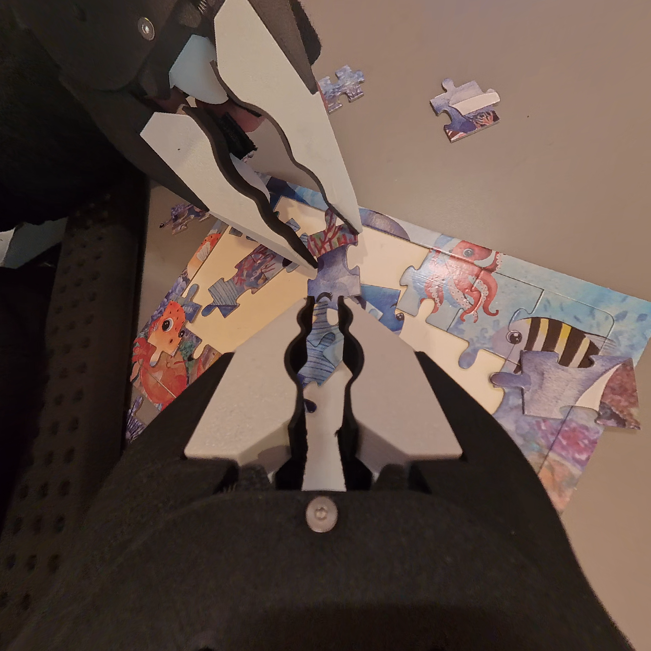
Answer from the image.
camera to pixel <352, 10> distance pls Around 0.278 meters.
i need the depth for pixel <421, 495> Around 0.052 meters.
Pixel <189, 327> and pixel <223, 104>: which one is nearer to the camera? Pixel <223, 104>.
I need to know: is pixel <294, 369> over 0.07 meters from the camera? Yes.
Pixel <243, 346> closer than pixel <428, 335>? Yes.
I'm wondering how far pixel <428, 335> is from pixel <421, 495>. Around 0.128 meters.
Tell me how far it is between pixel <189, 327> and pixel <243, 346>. Around 0.157 meters.
